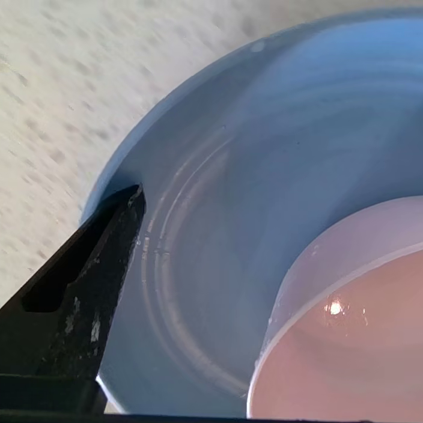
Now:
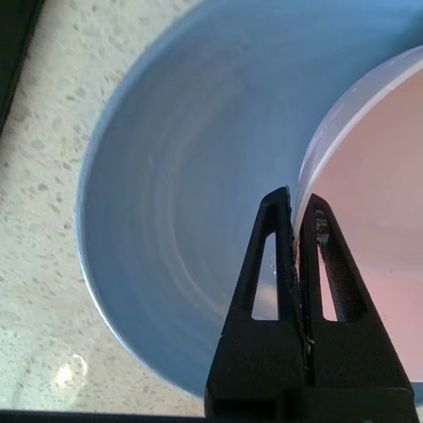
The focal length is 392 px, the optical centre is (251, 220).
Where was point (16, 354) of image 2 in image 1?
out of view
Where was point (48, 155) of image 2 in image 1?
out of view
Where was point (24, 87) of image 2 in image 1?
out of view
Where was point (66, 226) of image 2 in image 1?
out of view
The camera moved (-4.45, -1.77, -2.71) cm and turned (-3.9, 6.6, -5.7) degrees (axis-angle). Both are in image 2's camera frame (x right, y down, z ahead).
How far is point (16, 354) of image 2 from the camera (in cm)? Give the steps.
In image 1: out of view, so can't triangulate
Depth ≈ 21.8 cm
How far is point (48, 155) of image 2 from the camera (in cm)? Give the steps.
In image 1: out of view, so can't triangulate
Depth ≈ 15.9 cm
